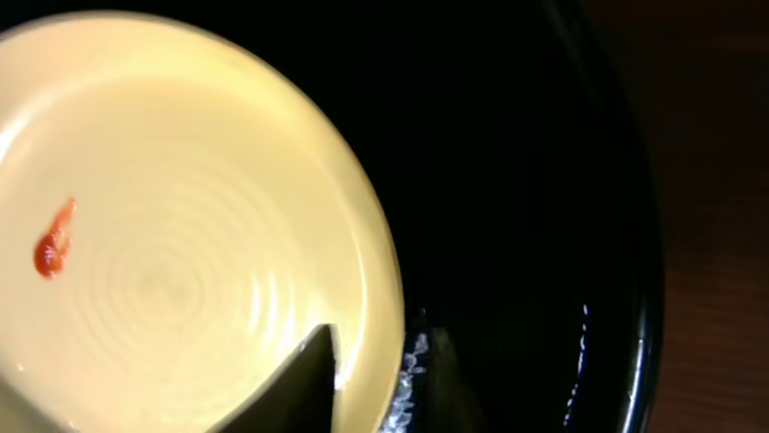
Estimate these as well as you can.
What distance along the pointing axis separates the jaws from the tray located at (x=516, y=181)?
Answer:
The forward offset of the tray located at (x=516, y=181) from the gripper's fingertips along the gripper's pointing direction is 5.5 centimeters.
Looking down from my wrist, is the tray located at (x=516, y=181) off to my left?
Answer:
Nope
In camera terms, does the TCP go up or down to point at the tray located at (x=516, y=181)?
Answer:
Pointing the TCP at the tray located at (x=516, y=181) means moving it in the image up.
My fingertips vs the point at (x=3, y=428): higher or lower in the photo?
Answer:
The fingertips are higher in the photo.
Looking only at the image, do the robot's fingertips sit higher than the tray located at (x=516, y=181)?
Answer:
Nope.
